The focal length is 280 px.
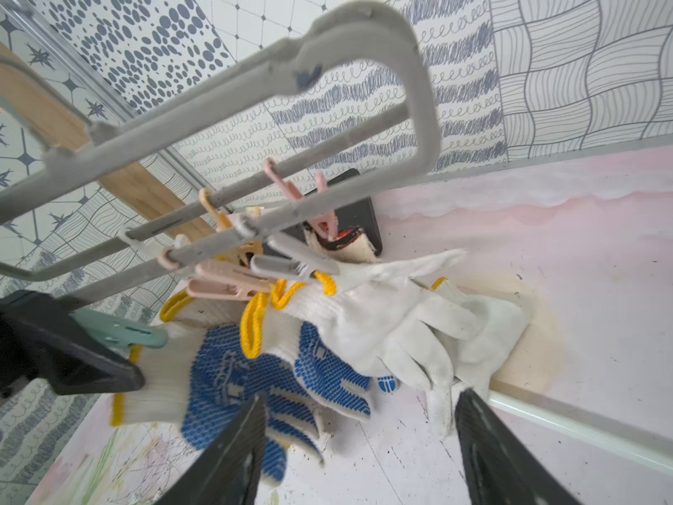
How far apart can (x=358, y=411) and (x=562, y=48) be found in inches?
18.20

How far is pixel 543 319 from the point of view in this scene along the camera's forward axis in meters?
0.29

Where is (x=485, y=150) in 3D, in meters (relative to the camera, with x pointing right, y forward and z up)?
(0.258, 0.463, 0.164)

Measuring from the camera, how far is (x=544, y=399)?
0.835ft

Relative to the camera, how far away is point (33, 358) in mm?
189

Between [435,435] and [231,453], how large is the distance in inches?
10.91

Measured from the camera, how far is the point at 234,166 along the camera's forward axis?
2.504ft

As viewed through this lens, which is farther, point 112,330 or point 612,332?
point 612,332

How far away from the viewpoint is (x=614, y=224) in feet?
1.00

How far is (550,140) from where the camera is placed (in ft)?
1.35

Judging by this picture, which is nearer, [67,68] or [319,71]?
[319,71]

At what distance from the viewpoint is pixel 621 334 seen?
25.0 centimetres

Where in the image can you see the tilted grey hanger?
(422,110)

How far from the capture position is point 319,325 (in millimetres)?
219

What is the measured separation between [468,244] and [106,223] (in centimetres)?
80.6

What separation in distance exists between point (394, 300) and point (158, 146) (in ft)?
0.58

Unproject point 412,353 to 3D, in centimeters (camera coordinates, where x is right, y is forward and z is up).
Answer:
(6.6, 24.1, -8.1)

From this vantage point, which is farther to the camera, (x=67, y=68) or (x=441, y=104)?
(x=67, y=68)

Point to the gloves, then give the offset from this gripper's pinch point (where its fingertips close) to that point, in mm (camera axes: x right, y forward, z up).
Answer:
(396, 331), offset (43, 142, -14)
